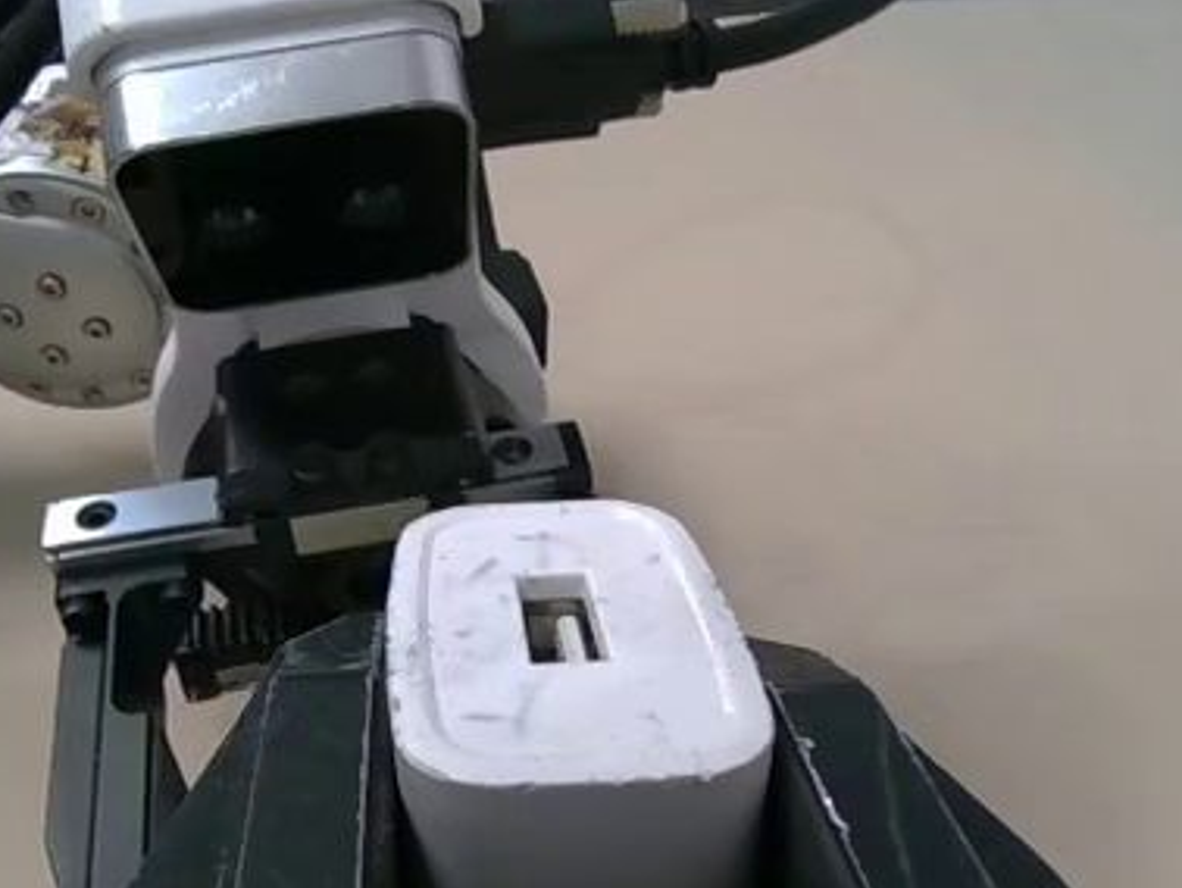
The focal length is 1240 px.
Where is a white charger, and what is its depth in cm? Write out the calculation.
Position in the image: (580, 717)
Opposite edges: (429, 880), (748, 875)
Size in pixels = √((748 − 429)² + (880 − 875)²) = 319 px
Physical size ≈ 1.8 cm
Distance from the camera = focal length × physical size / size in pixels = 1240 × 1.8 / 319 = 7.0 cm
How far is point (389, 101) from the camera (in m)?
0.137
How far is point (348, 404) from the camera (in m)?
0.173
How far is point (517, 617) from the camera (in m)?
0.078
